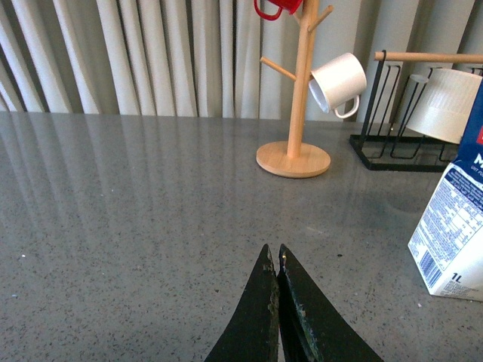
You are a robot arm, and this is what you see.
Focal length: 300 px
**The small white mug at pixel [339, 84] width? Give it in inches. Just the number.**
3.4

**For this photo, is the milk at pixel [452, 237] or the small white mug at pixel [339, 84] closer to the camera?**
milk

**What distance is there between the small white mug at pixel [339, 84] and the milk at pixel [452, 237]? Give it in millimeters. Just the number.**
265

